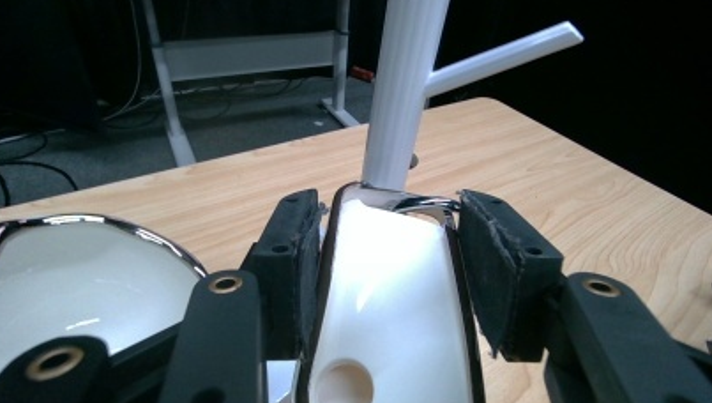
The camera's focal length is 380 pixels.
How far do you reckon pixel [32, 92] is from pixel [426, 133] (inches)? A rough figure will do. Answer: Measured point to point, pixel [32, 92] and pixel [426, 133] are 62 in apart.
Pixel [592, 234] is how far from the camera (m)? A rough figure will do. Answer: The z-distance from the camera to pixel [592, 234] is 0.38 m.
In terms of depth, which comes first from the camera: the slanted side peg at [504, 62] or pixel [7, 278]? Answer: Measured from the camera, the closer of the slanted side peg at [504, 62] and pixel [7, 278] is the slanted side peg at [504, 62].
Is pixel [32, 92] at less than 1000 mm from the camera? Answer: No.
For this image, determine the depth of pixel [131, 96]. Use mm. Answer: In camera coordinates, pixel [131, 96] has a depth of 1688 mm.
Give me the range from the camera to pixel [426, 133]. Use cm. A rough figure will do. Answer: The distance from the camera to pixel [426, 133] is 50 cm.
